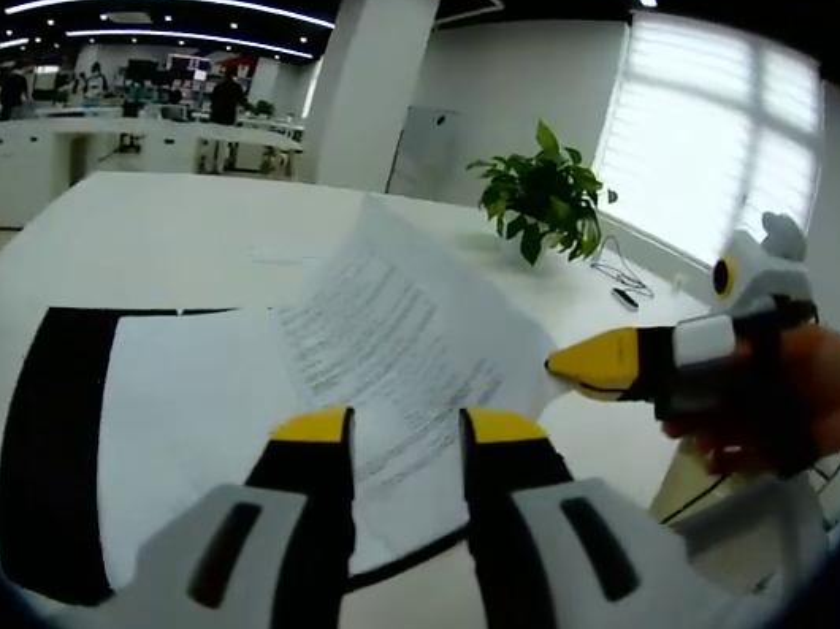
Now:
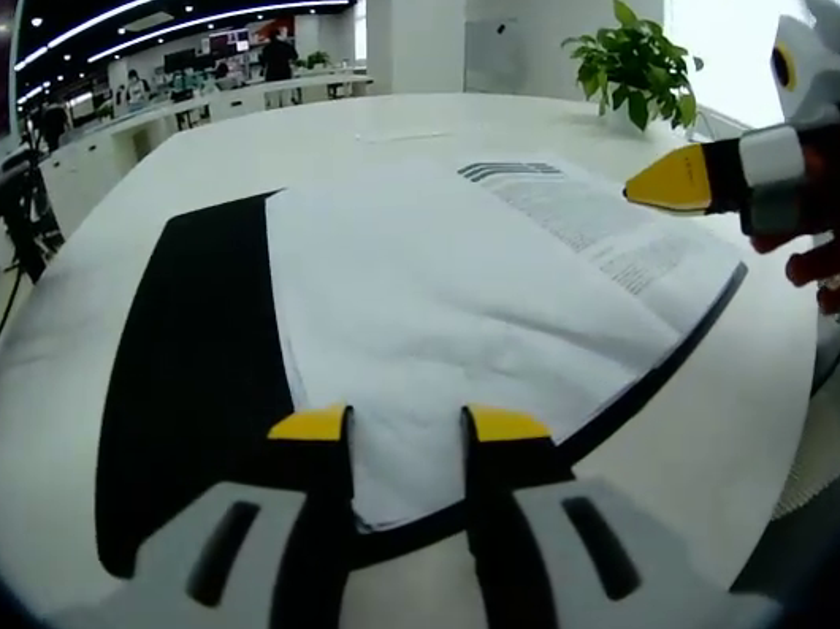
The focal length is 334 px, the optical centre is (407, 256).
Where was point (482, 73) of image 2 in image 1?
[412, 162]
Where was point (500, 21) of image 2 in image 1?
[442, 112]
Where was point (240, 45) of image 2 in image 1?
[198, 73]
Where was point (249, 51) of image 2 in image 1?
[206, 81]
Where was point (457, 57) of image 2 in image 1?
[390, 142]
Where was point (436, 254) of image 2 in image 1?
[213, 427]
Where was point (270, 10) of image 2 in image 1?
[238, 44]
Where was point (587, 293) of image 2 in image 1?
hidden
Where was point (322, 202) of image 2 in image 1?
[156, 337]
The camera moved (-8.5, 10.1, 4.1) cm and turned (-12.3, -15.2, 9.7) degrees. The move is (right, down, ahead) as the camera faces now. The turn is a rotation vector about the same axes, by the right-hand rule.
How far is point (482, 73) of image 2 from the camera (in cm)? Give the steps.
In image 1: (412, 162)
Lens distortion: too large to triangulate
Depth by eye: about 319.1 cm
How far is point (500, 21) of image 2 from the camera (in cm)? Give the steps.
In image 1: (442, 112)
Lens distortion: too large to triangulate
Depth by eye: about 267.9 cm
